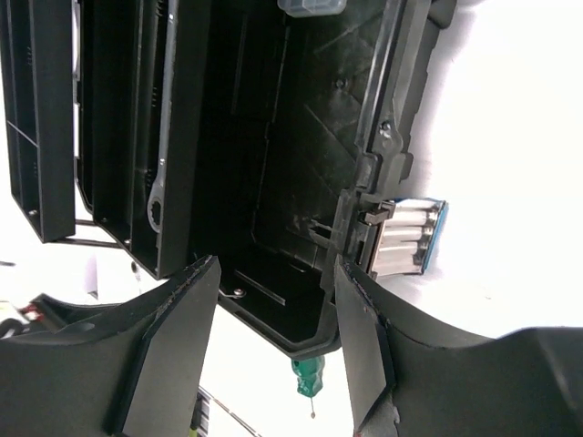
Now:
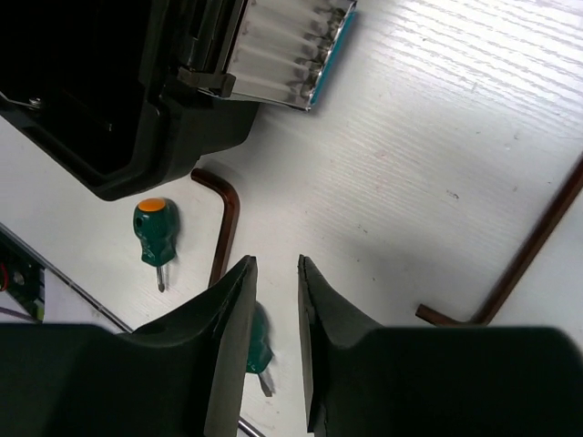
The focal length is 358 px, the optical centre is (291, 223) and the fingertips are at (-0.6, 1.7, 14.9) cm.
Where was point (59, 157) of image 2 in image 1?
[261, 331]
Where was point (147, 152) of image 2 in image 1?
[329, 331]
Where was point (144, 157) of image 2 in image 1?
[327, 333]
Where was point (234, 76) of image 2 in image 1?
[376, 271]
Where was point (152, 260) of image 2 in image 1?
[307, 392]
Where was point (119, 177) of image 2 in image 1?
[309, 346]
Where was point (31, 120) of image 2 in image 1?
[239, 306]
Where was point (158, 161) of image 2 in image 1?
[336, 336]
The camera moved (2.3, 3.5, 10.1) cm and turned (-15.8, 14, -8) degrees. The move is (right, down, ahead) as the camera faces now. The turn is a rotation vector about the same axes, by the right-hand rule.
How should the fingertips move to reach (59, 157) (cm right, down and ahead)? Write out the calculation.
Same point in image 1: (261, 331)
Lens distortion: small
Corrected for the turn = (261, 331) rotated by (15.8, -14, 8) degrees = (164, 221)
Shift in x = 164 − 59 = 105 px
Pixels from centre = 164 − 291 = -127 px
Depth = (focal length × move right − pixels from centre × move ahead) / shift = (358 × 2.3 − (-127) × 10.1) / 105 = (823.4 − (-1282.7)) / 105 = 2106.1 / 105 = 20.1 cm
Right of the camera ≈ -13.3 cm
Down from the camera ≈ -3.8 cm
Offset = (right, down, depth) − fingertips = (-13.3, -3.8, 20.1) − (-0.6, 1.7, 14.9) = (-12.7, -5.5, 5.2) cm
Between the fingers? no
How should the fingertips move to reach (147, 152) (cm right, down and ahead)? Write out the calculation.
Same point in image 1: (329, 331)
Lens distortion: small
Corrected for the turn = (329, 331) rotated by (15.8, -14, 8) degrees = (233, 227)
Shift in x = 233 − 147 = 86 px
Pixels from centre = 233 − 291 = -58 px
Depth = (focal length × move right − pixels from centre × move ahead) / shift = (358 × 2.3 − (-58) × 10.1) / 86 = (823.4 − (-585.8)) / 86 = 1409.2 / 86 = 16.4 cm
Right of the camera = (x − centre x) × depth / focal length = (147 − 291) × 16.4 / 358 = -6.6 cm
Down from the camera = (y − centre y) × depth / focal length = (152 − 223) × 16.4 / 358 = -3.3 cm
Offset = (right, down, depth) − fingertips = (-6.6, -3.3, 16.4) − (-0.6, 1.7, 14.9) = (-6.0, -5.0, 1.5) cm
Between the fingers? no
